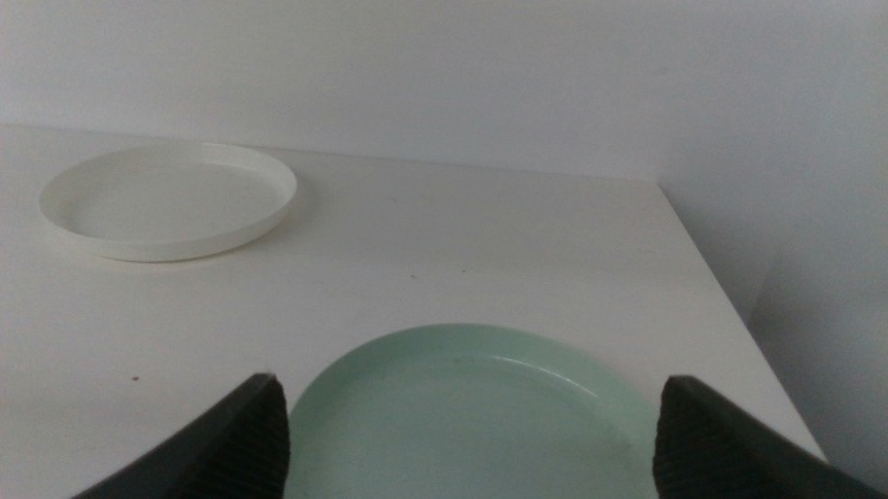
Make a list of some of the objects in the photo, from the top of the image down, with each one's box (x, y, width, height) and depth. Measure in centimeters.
1. white round plate: [39, 143, 258, 119]; 53.0 cm
2. light green plate: [284, 324, 372, 175]; 33.7 cm

